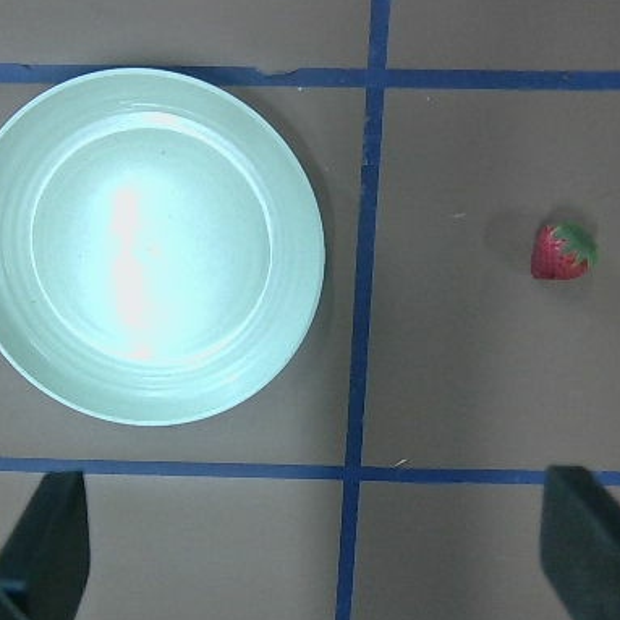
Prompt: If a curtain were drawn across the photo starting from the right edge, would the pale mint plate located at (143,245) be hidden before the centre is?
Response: No

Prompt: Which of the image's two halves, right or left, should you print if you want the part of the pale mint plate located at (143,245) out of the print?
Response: Right

